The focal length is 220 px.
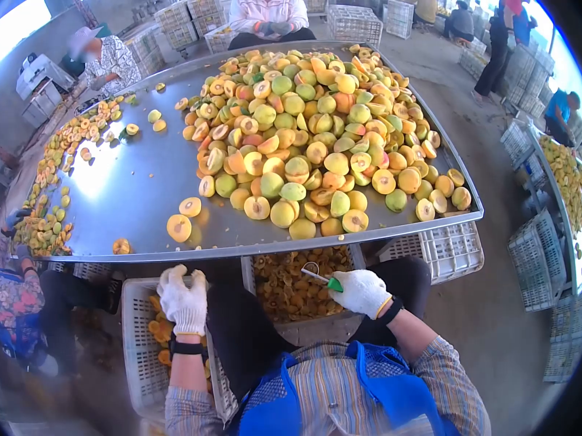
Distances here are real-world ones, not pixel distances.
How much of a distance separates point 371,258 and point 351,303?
0.58m

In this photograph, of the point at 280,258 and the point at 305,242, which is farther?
the point at 280,258

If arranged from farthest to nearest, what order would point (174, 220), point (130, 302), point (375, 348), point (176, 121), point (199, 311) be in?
point (176, 121), point (130, 302), point (174, 220), point (375, 348), point (199, 311)

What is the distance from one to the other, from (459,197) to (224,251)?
665mm

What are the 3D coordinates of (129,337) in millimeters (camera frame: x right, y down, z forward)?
(-550, 426, 542)

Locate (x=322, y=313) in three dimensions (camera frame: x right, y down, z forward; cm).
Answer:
(10.1, 29.1, 63.9)

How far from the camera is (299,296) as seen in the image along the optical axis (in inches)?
25.51

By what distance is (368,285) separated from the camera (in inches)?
15.90

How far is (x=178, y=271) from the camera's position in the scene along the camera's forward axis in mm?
408

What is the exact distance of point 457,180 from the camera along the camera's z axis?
0.55m

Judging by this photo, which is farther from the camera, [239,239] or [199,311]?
[239,239]

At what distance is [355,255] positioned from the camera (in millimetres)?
663

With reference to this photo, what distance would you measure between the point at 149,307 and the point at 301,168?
0.78 m

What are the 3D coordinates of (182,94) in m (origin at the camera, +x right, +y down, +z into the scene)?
(-0.493, -0.581, 0.838)

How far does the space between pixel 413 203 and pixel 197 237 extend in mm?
615

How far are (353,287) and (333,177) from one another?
0.27 meters

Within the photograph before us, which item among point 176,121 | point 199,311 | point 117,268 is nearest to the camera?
point 199,311

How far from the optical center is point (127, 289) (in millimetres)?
624

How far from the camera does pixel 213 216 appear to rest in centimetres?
58.0

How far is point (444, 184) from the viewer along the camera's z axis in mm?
548

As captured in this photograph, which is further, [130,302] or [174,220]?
[130,302]

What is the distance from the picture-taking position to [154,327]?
2.209ft

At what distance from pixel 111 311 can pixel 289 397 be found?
986mm
